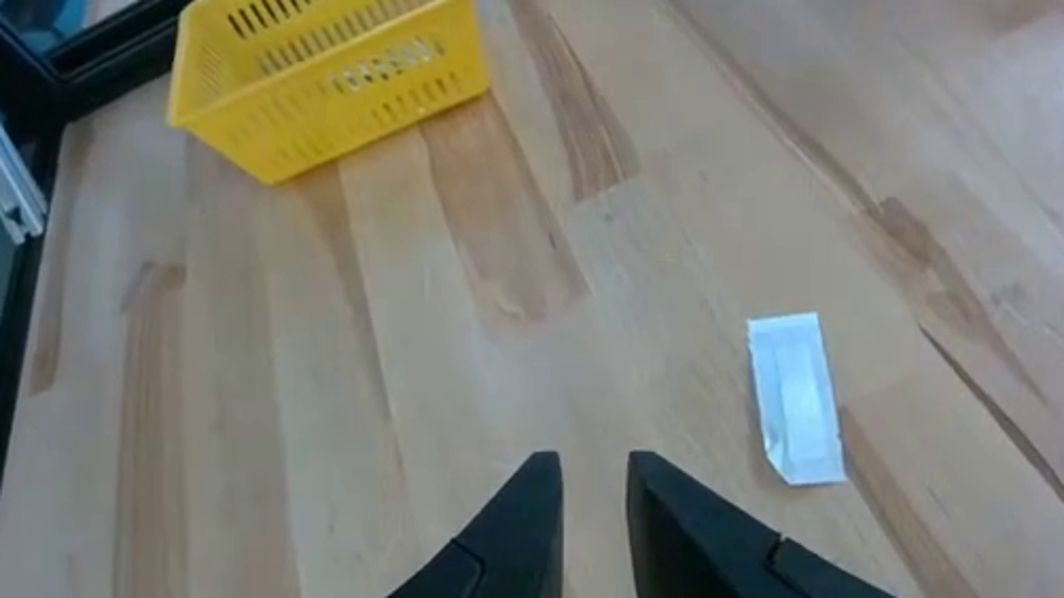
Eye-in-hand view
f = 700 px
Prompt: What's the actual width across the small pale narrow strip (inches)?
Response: 0.9

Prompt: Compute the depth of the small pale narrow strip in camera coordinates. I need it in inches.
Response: 8.4

